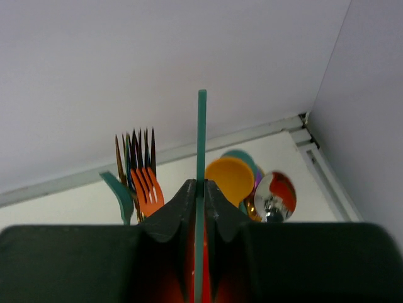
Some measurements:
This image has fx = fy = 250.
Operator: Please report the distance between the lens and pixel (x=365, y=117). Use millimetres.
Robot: Approx. 295 millimetres
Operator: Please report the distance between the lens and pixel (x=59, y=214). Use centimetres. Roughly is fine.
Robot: Approx. 36 centimetres
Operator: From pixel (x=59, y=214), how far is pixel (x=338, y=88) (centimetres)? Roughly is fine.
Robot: Approx. 43 centimetres
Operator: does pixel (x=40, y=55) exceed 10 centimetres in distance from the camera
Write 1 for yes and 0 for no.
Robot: 1
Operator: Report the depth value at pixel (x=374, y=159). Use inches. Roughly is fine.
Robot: Approx. 12 inches
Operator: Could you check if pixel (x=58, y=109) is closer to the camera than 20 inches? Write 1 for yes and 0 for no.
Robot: 1
